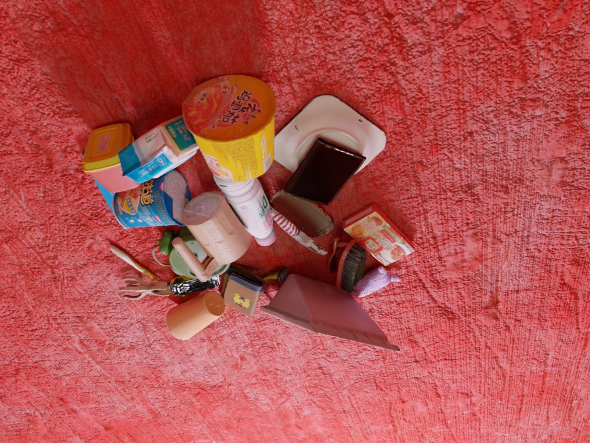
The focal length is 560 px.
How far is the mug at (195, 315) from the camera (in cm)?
121.5
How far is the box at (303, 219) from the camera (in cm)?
103.0
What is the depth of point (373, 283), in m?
1.190
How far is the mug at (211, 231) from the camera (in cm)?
96.8
